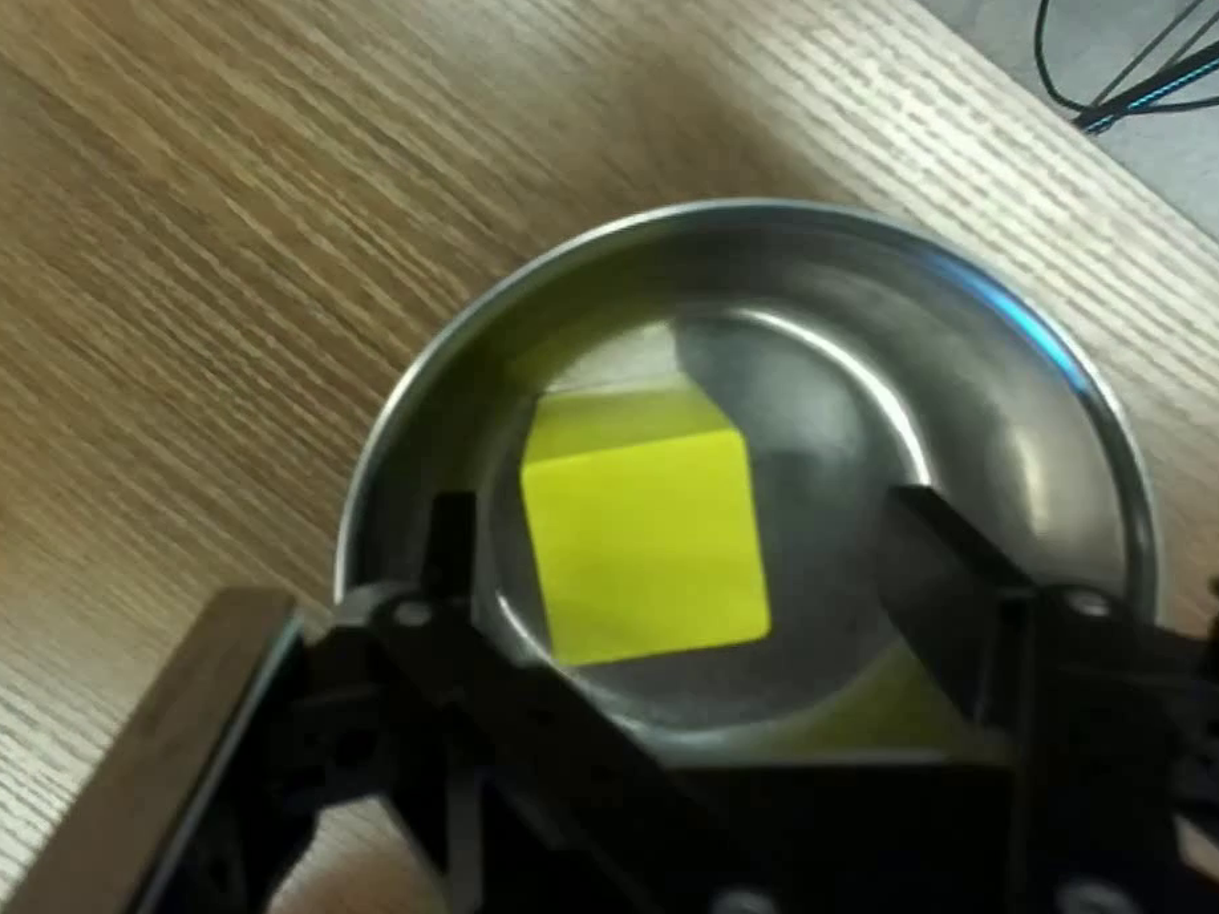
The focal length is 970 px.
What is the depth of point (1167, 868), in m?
0.07
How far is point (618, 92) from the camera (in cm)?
18.3
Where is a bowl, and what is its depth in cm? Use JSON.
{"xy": [1109, 416], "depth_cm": 15.4}
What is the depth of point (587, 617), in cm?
15.0
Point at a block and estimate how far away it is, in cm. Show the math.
Position in the image: (651, 551)
Endpoints: (530, 537), (753, 504)
Size in pixels = sqrt((753 - 530)^2 + (537 - 504)^2) = 225 px
True size: about 3.4 cm
Depth = focal length * true size / size in pixels = 970 * 3.4 / 225 = 14.7 cm
